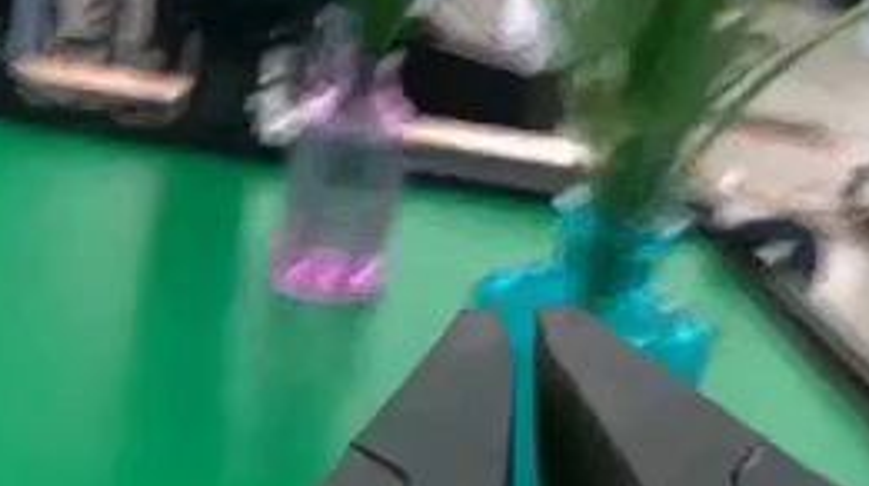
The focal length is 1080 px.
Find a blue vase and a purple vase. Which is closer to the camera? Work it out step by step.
Blue vase: at (597, 274), depth ≈ 38.3 cm
Purple vase: at (324, 254), depth ≈ 57.3 cm
Compare the depths: 38.3 < 57.3
Closer to the camera: blue vase
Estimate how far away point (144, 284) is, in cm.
54.5
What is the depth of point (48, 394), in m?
0.432
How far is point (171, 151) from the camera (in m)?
0.750
